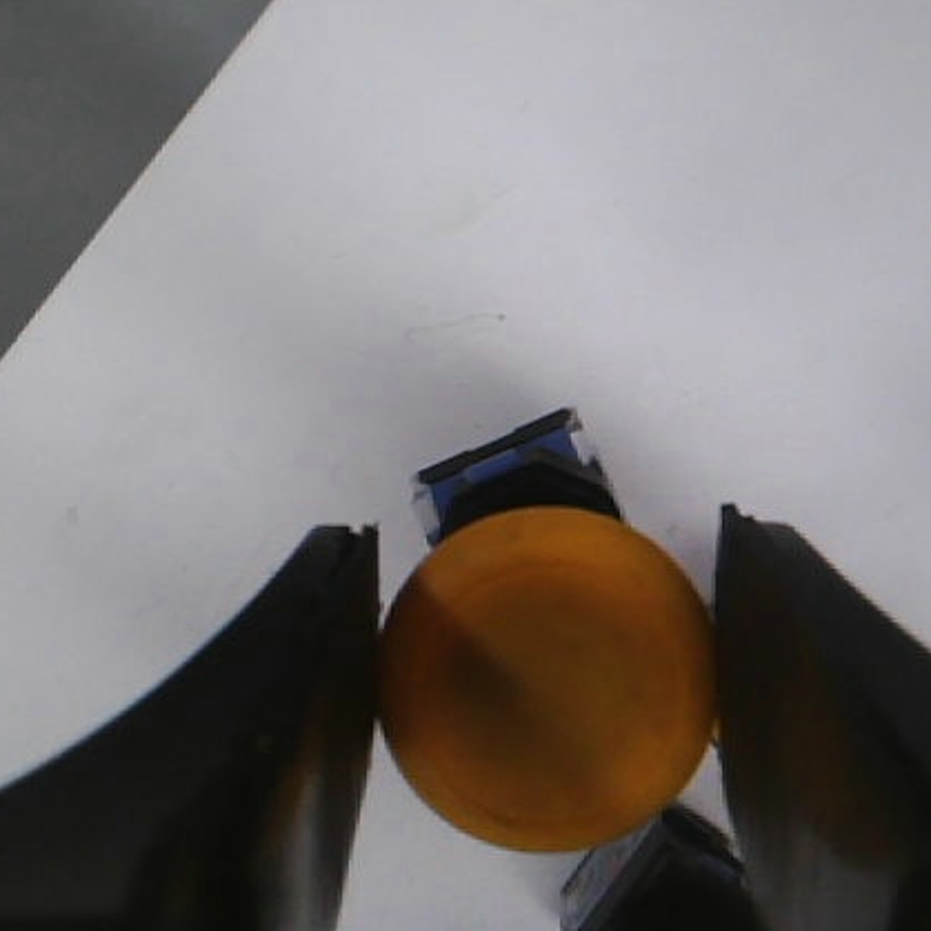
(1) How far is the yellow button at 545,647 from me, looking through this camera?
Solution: 11.7 cm
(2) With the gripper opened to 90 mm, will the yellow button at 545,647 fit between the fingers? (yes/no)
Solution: Yes
